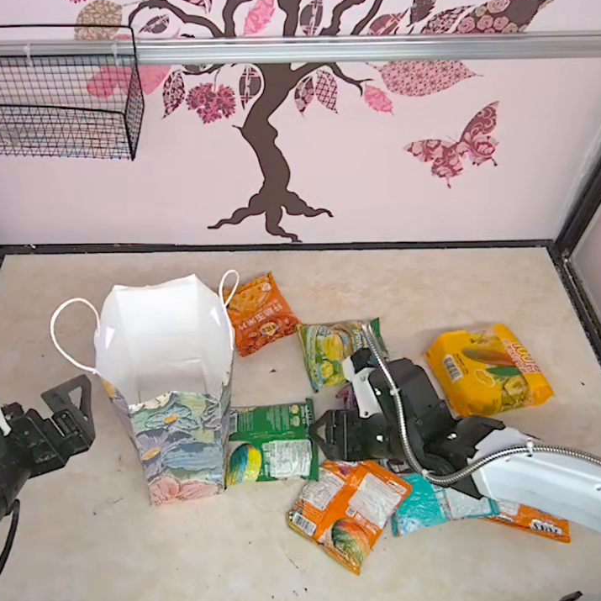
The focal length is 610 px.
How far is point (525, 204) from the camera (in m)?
1.24
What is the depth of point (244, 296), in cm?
112.4
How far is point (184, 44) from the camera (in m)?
0.95
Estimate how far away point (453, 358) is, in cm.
99.3
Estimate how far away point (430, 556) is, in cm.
85.7
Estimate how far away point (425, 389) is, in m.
0.69
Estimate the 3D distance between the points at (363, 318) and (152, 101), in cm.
52.5
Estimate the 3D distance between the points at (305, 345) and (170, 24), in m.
0.56
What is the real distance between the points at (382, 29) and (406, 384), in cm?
58.3
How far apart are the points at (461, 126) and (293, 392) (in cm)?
57.2
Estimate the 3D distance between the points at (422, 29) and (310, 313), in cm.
50.4
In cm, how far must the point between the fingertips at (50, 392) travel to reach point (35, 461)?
10.3
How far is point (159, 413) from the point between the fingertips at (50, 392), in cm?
13.1
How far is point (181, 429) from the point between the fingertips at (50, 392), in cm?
18.1
